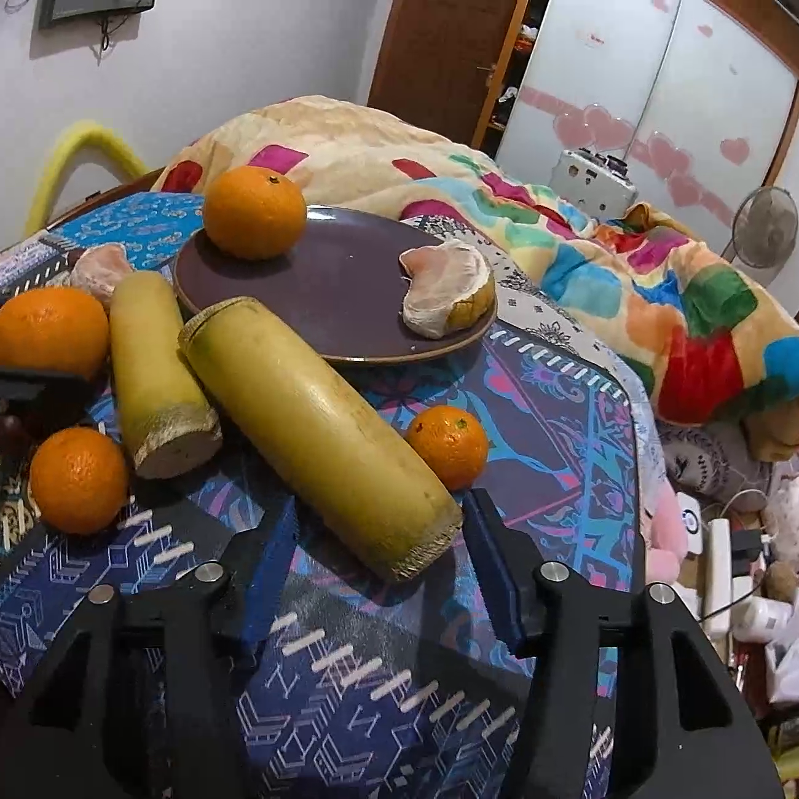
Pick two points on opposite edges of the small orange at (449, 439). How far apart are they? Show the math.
True size ~ 3.1 cm
Opposite edges: (425, 410), (479, 474)
Size in pixels = sqrt((479 - 425)**2 + (474 - 410)**2) = 84 px
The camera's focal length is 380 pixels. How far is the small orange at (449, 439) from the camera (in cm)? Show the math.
Depth = focal length * true size / size in pixels = 380 * 3.1 / 84 = 14.0 cm
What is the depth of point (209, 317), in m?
0.116
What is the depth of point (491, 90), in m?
1.321
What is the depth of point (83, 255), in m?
0.183
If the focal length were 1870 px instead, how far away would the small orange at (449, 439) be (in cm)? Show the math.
Depth = focal length * true size / size in pixels = 1870 * 3.1 / 84 = 69.0 cm
